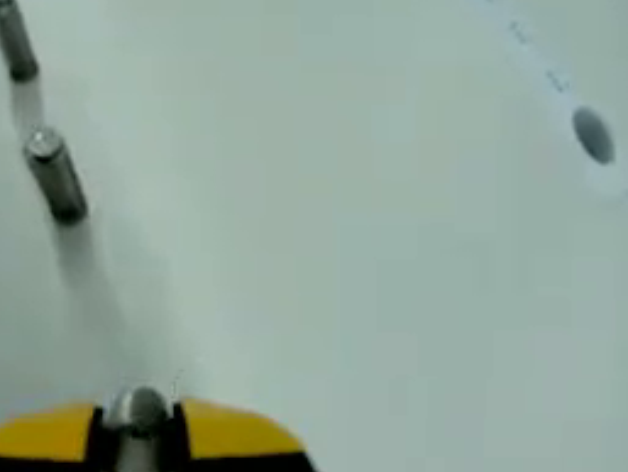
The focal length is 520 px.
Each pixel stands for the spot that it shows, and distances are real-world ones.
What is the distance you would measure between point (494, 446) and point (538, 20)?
287 millimetres

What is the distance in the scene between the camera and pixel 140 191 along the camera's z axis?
0.212 meters

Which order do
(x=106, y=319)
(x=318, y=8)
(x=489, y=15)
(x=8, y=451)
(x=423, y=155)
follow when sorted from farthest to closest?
(x=489, y=15), (x=318, y=8), (x=423, y=155), (x=106, y=319), (x=8, y=451)

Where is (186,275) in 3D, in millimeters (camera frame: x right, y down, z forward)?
(-51, 16, 205)

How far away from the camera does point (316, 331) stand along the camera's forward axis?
0.695ft

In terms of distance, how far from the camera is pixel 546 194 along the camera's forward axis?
27.5 centimetres

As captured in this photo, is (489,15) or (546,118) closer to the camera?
(546,118)

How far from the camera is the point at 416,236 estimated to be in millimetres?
241

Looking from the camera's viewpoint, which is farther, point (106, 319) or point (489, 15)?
point (489, 15)

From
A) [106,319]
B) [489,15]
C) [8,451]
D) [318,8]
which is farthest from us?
[489,15]

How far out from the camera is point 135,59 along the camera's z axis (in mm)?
236

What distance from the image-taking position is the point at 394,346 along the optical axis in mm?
219

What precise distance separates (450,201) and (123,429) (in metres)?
0.195

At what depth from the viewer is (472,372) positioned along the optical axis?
8.86 inches

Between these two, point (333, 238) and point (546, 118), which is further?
point (546, 118)

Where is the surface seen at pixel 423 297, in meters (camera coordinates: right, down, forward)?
(0.051, 0.028, 0.231)

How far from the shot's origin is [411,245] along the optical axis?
23.9 cm

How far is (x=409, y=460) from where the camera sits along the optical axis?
0.668 ft

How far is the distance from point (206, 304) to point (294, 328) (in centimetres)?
3.7

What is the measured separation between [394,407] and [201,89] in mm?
172

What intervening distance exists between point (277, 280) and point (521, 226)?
13.8 centimetres

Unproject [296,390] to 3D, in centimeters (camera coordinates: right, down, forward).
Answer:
(-0.4, 6.1, 20.1)

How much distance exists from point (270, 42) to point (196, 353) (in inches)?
6.49
